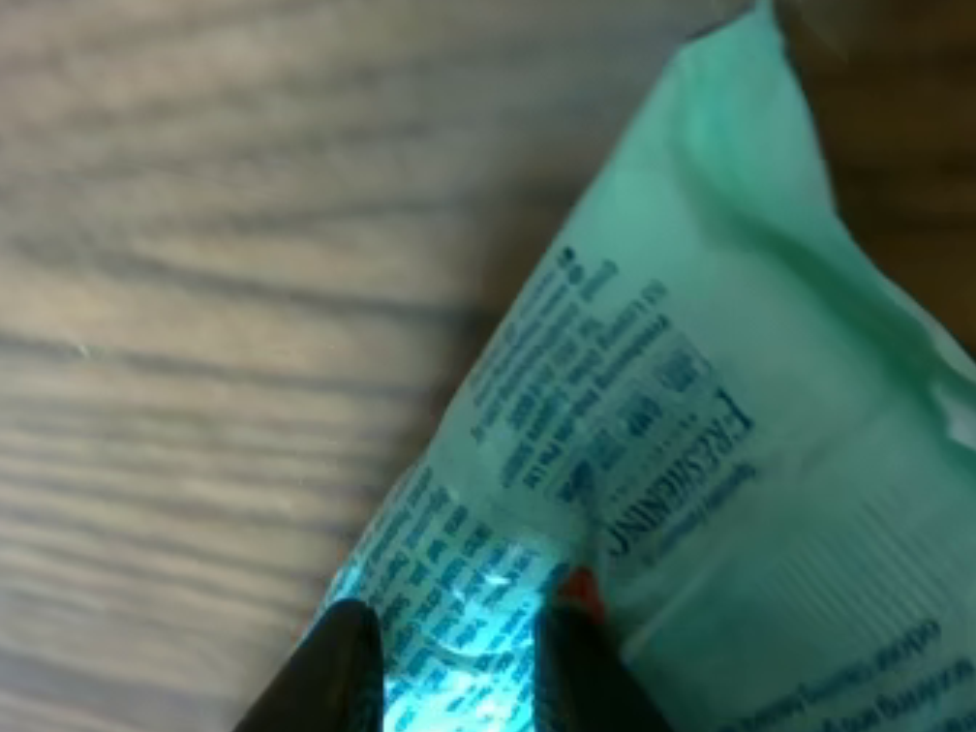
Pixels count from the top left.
**Question:** does the gripper need to shift left to line up with the teal packet at [919, 646]
**Answer:** no

**Question:** Per the end effector's camera, does it need to go up or down to point at the teal packet at [919, 646]?
**Answer:** up

